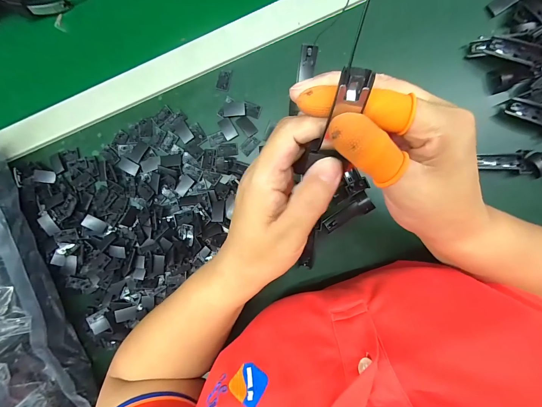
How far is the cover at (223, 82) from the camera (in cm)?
33.8
